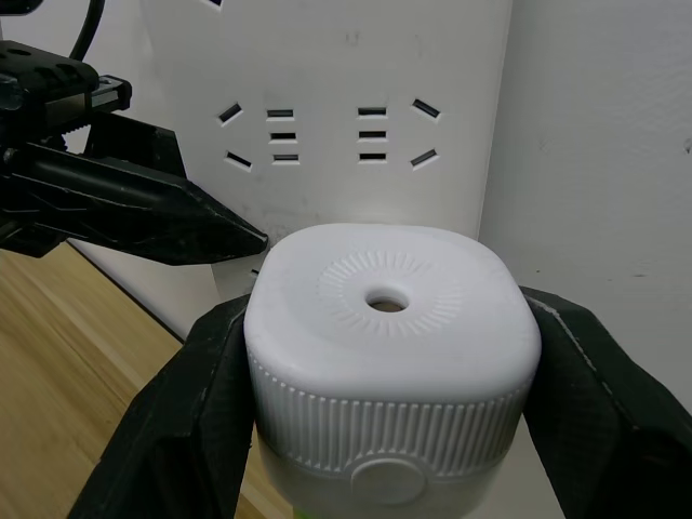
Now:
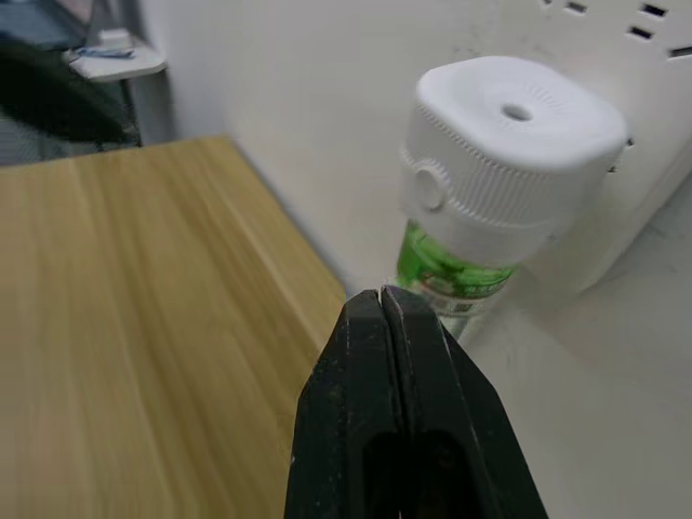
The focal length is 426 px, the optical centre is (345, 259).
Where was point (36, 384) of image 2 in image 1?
out of view
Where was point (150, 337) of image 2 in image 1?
out of view
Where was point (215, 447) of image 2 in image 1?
out of view
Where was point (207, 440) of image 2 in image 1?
out of view
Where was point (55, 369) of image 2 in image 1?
out of view
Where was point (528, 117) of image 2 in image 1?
moved
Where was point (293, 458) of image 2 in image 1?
on the gripper
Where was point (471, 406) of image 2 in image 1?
on the gripper
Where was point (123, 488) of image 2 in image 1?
out of view
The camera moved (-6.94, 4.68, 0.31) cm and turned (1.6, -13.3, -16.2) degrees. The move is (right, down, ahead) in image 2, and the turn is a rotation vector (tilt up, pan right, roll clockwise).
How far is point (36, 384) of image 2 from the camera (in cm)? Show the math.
In image 1: out of view, so can't triangulate
Depth ≈ 31.1 cm
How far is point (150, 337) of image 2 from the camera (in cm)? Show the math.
In image 1: out of view, so can't triangulate
Depth ≈ 35.3 cm
